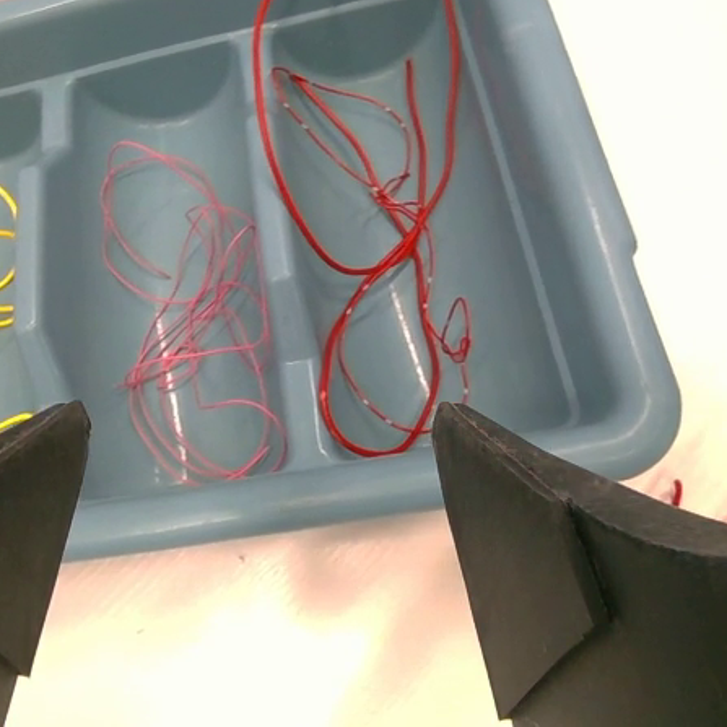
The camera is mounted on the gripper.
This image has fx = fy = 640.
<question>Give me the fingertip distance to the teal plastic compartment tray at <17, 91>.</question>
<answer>12.7 inches</answer>
